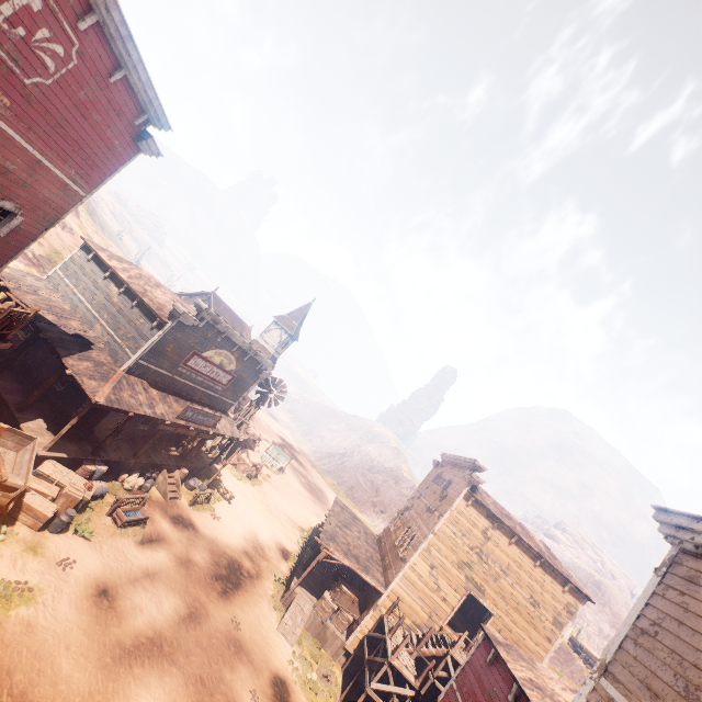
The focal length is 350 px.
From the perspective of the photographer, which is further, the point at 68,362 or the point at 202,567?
the point at 202,567

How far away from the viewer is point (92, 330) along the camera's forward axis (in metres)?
16.9

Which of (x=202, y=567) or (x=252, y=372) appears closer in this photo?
(x=202, y=567)

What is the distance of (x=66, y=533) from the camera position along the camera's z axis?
40.2 feet

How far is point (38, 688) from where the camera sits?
822 cm

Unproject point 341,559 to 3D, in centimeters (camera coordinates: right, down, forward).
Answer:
(-51, 1132, 1902)

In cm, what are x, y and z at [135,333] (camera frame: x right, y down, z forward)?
(-1008, -80, 1642)

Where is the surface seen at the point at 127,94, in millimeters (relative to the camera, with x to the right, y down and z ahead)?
(-6821, -7827, 10727)

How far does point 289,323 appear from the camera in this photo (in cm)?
5003

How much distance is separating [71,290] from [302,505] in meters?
28.5

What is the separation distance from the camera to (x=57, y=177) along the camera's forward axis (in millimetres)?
10969

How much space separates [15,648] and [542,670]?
1513 centimetres

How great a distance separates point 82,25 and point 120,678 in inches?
659

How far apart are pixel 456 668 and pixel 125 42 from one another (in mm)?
27699

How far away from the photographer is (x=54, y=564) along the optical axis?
1100cm

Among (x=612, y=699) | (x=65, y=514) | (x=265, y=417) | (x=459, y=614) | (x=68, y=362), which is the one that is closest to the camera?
(x=612, y=699)

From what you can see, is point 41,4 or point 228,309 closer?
point 41,4

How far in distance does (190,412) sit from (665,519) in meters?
18.4

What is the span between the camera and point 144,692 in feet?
32.4

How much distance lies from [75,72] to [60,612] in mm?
14626

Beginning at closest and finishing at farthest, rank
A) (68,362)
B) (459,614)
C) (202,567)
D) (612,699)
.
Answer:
(612,699) → (68,362) → (202,567) → (459,614)

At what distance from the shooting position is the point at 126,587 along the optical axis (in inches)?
484

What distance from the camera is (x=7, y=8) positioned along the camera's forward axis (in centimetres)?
701
